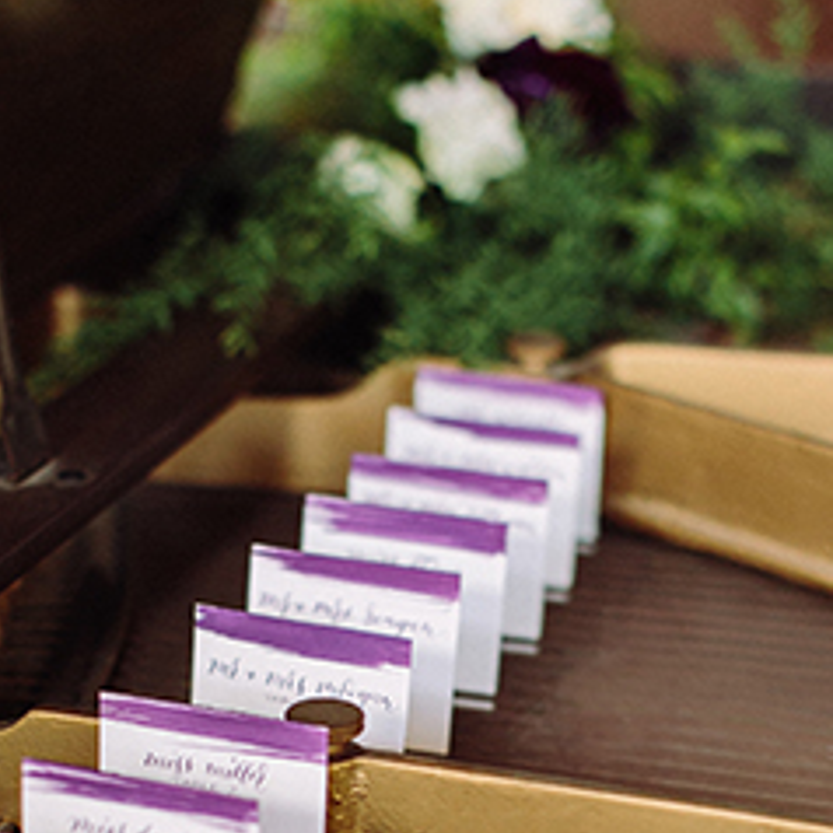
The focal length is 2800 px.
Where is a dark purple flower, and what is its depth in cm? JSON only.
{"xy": [561, 82], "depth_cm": 152.8}
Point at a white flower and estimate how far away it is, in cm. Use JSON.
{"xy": [463, 131], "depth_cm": 153.9}
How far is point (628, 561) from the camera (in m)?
1.313
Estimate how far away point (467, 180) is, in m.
1.545
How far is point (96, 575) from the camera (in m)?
1.261
